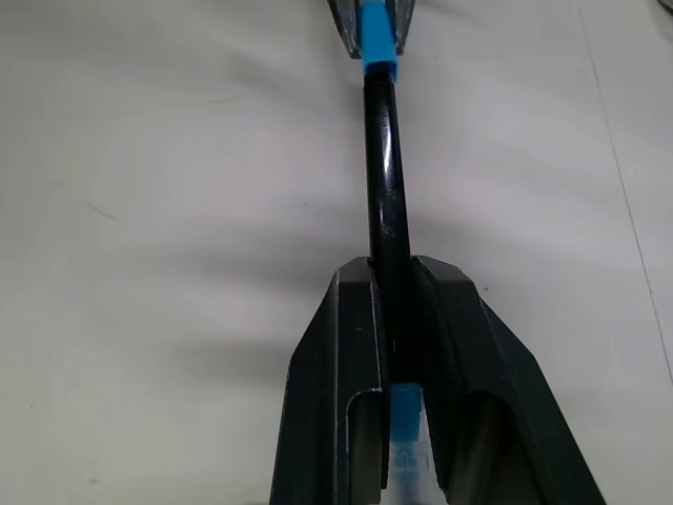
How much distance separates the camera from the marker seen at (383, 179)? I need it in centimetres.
~10.0 cm
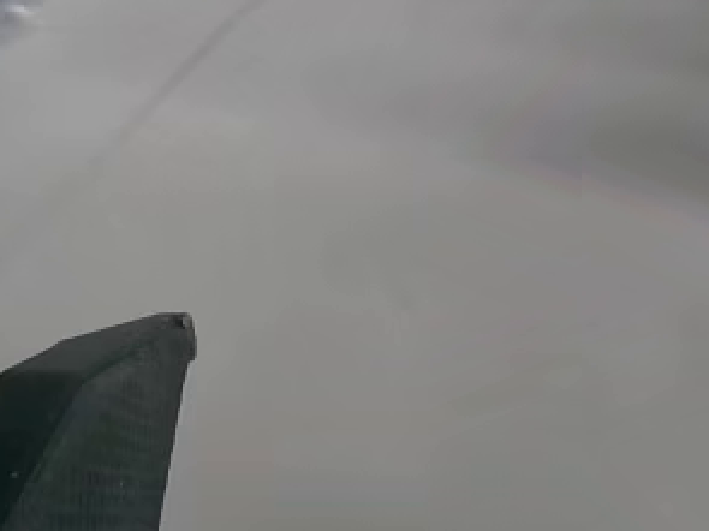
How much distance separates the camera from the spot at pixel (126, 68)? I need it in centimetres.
~33.3 cm
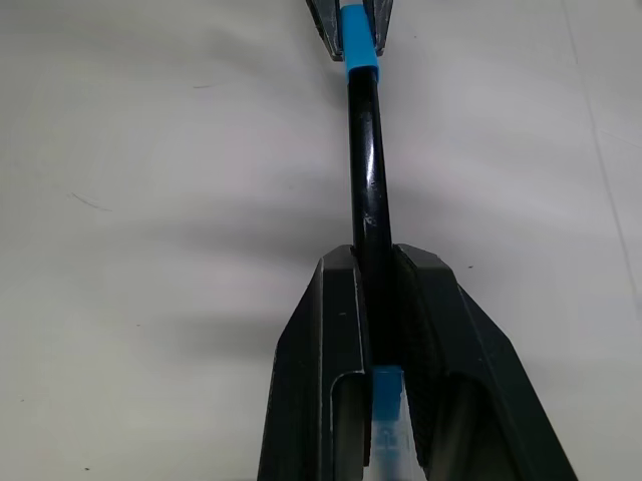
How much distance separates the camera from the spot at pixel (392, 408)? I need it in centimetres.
~8.1 cm
